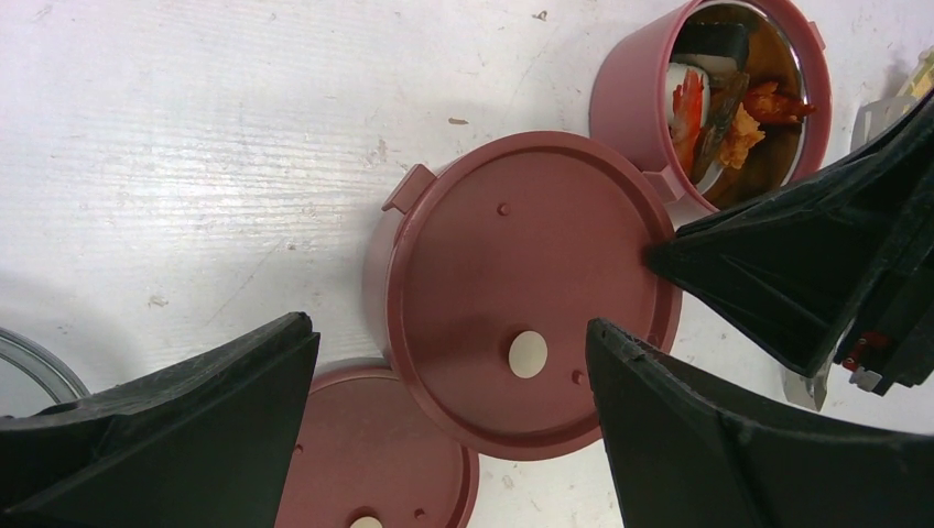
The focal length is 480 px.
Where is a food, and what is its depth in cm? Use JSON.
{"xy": [744, 134], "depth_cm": 31.8}
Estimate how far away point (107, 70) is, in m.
0.228
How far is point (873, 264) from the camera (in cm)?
14.9
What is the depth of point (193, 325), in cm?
24.9
